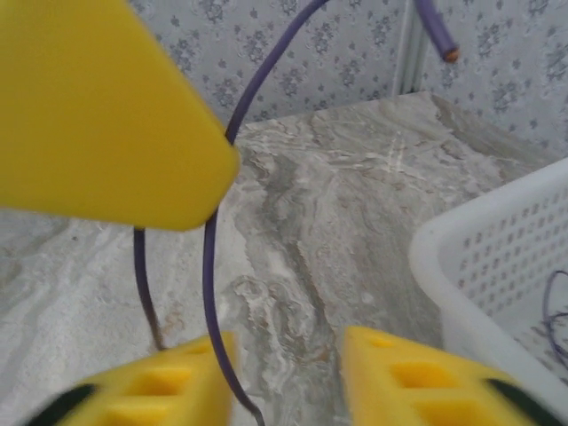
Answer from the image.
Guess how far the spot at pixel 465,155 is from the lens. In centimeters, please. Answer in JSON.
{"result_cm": 44.5}
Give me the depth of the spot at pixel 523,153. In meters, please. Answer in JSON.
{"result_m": 0.443}
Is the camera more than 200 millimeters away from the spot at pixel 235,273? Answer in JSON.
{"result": true}
